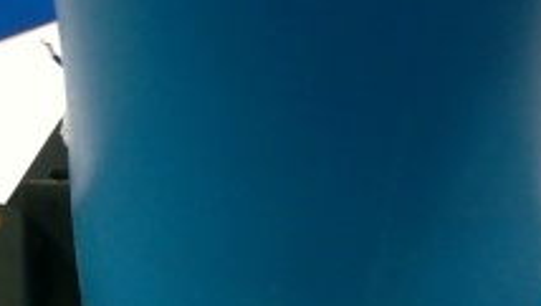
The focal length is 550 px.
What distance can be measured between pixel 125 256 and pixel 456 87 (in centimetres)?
3.8

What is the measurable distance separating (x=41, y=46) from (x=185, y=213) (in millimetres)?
393

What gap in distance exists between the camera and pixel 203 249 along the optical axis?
0.181 feet

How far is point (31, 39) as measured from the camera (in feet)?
1.339

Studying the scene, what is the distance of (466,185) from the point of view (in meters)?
0.052

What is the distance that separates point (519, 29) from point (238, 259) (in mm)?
32

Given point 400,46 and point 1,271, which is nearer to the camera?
point 400,46

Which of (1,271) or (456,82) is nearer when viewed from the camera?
(456,82)

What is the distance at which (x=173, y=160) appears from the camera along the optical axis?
0.051 meters

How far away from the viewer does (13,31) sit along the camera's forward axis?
16.03 inches

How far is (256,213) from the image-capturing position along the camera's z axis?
5.2 centimetres

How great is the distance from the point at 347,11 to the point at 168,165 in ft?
0.072

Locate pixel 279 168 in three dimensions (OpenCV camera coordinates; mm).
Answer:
(1, 1, 49)

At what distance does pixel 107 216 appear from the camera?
0.060m

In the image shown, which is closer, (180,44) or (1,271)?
(180,44)

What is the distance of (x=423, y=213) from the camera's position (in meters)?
0.052

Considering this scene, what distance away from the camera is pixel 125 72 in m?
0.049

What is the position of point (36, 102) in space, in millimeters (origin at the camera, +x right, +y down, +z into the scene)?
(-154, -33, 344)

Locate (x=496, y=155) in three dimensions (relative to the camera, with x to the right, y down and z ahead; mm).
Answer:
(20, 0, 52)

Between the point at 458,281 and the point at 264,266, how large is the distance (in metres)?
0.019
